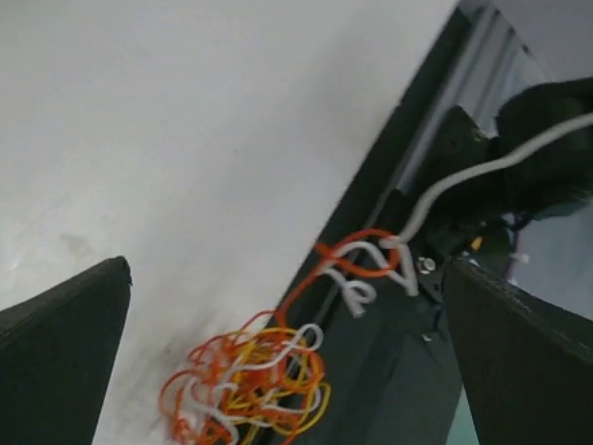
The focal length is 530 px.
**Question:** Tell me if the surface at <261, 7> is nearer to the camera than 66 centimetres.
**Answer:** Yes

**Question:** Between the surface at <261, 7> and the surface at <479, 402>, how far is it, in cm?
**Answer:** Around 35.3 centimetres.

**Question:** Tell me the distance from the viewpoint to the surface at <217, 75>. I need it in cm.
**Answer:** The camera is 35.8 centimetres from the surface at <217, 75>.

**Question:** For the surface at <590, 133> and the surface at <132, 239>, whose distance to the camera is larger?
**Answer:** Farther: the surface at <590, 133>

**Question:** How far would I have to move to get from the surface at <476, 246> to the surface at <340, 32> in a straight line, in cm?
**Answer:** 22.3 centimetres or so.

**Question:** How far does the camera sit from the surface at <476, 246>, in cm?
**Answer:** Looks like 47.3 centimetres.

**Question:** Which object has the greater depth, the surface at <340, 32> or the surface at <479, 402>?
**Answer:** The more distant is the surface at <340, 32>.

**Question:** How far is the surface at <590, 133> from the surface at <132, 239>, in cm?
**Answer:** About 29.7 centimetres, straight-line.

